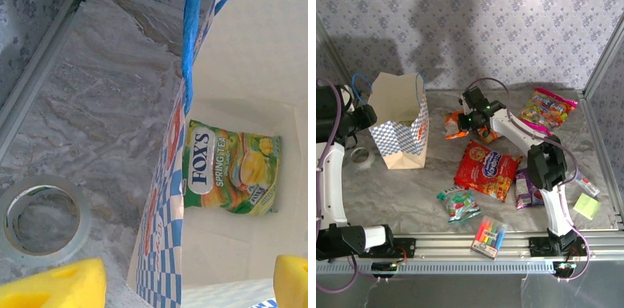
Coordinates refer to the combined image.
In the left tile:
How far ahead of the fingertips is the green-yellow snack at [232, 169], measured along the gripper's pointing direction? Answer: 30.6 cm ahead.
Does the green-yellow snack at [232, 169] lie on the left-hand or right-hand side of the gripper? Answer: Confirmed: right.
